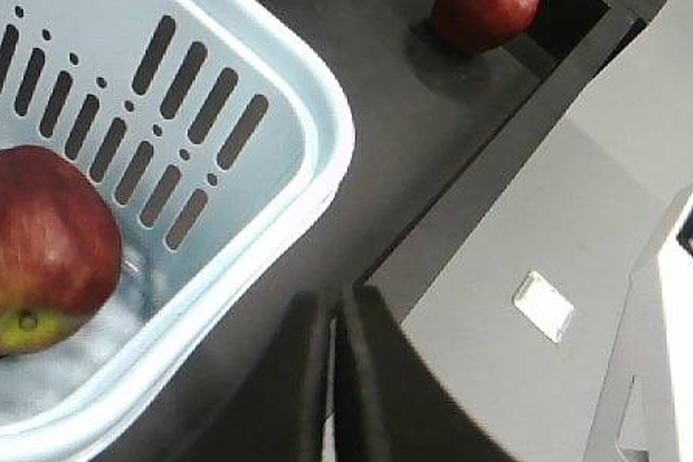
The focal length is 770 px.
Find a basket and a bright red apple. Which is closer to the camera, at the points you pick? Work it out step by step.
Basket: pixel (39, 10), depth ≈ 32.7 cm
Bright red apple: pixel (19, 250), depth ≈ 27.2 cm
Depths: 27.2 < 32.7
Answer: bright red apple
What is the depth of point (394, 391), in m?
0.087
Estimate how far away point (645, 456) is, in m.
0.386
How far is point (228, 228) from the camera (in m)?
0.318
